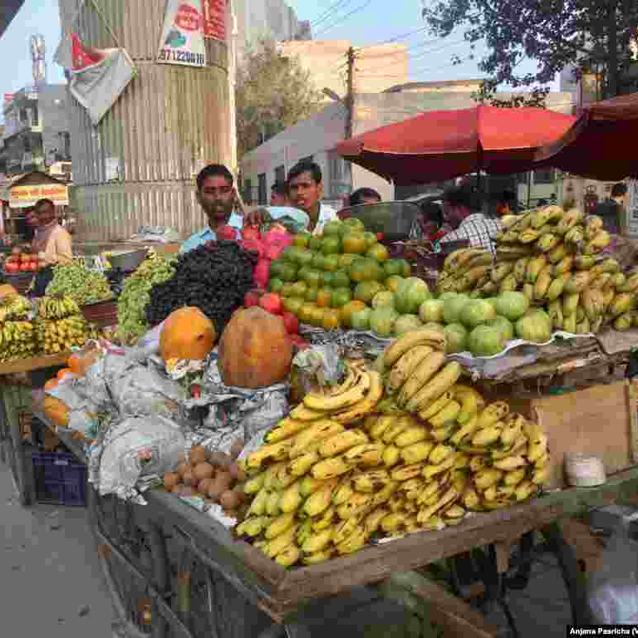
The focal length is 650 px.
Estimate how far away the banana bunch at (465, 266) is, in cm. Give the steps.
Edges: (439, 272), (491, 272)
Physical size ≈ 23.3 cm
Apparent size = 491 - 439 = 52 px
Depth = focal length · physical size / apparent size = 650 · 23.3 / 52 = 291.2 cm
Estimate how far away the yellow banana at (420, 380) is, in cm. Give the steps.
Edges: (399, 396), (443, 352)
Physical size ≈ 19.1 cm
Apparent size = √((443 - 399)² + (396 - 352)²) = 62 px
Depth = focal length · physical size / apparent size = 650 · 19.1 / 62 = 200.2 cm
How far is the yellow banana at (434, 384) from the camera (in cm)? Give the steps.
Edges: (409, 411), (459, 365)
Physical size ≈ 20.8 cm
Apparent size = √((459 - 409)² + (411 - 365)²) = 68 px
Depth = focal length · physical size / apparent size = 650 · 20.8 / 68 = 198.8 cm
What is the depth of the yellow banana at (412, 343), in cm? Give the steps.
Edges: (381, 357), (446, 339)
Physical size ≈ 21.9 cm
Apparent size = √((446 - 381)² + (357 - 339)²) = 67 px
Depth = focal length · physical size / apparent size = 650 · 21.9 / 67 = 212.5 cm
